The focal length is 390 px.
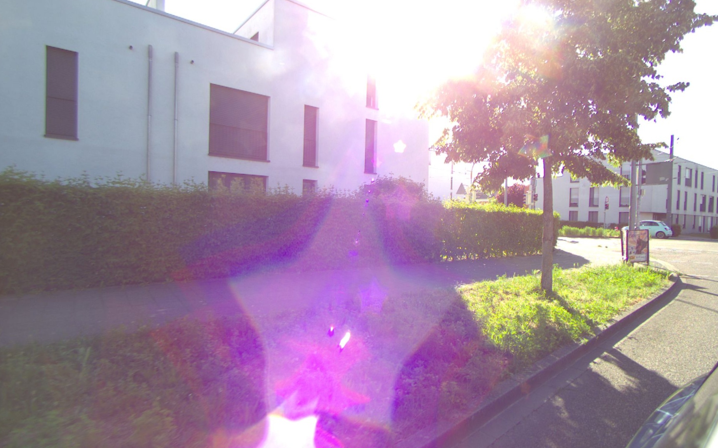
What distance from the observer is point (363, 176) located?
17.1 metres

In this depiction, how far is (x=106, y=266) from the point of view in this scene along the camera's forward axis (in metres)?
6.12

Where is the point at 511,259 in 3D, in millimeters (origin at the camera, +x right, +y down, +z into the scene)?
(4556, 1008, 11495)

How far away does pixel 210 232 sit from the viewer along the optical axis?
693cm

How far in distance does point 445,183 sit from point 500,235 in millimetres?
59325

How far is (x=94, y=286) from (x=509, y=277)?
7478 millimetres

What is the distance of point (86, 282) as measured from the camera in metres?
6.14

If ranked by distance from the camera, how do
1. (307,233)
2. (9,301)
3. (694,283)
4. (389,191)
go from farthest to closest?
(389,191), (694,283), (307,233), (9,301)

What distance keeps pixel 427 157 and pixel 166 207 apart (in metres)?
15.2

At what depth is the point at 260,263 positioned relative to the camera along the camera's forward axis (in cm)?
755

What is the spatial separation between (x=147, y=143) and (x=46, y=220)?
689cm

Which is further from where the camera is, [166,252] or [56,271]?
[166,252]

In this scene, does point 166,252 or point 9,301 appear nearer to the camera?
point 9,301

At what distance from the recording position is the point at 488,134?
6.36 metres

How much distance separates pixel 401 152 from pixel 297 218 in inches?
447

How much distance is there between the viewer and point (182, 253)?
6785 millimetres

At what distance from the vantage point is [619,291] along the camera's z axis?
7.11m

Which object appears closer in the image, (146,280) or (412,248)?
(146,280)

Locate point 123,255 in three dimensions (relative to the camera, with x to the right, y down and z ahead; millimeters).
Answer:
(-3804, 496, 6248)

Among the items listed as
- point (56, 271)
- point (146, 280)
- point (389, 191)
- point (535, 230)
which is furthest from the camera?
point (535, 230)

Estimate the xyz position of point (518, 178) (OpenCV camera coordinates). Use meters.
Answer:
(3.19, -0.87, 7.66)

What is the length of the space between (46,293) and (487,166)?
7.62 meters

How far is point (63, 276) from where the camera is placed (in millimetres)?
5792
